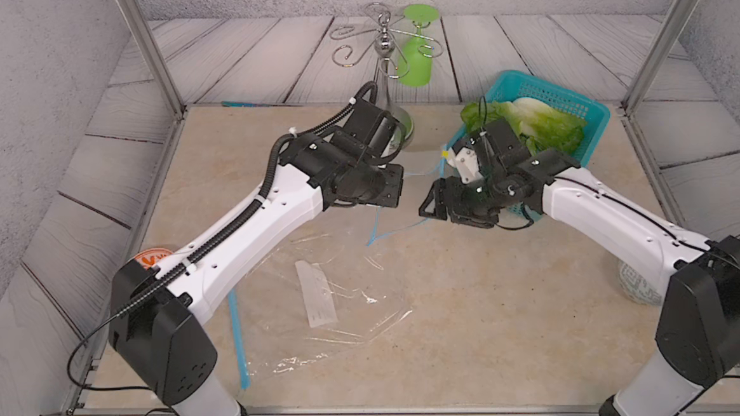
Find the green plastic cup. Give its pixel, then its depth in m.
(415, 60), 1.083 m
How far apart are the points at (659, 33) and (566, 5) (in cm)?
23.9
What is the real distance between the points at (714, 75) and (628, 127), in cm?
26.4
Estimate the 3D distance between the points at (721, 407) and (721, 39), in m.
0.671
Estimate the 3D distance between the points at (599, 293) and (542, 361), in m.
0.181
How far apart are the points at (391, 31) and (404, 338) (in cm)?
58.0
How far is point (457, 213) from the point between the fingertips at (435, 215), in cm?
11.0
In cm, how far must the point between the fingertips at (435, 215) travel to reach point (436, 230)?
16.1
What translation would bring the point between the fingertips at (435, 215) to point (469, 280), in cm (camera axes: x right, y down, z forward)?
7.5, 13.8, 7.7
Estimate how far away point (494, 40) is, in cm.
113.3
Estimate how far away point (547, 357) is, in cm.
84.2
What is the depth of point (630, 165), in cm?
111.6
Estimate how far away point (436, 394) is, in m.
0.801
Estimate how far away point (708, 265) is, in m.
0.490
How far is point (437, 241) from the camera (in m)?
0.984
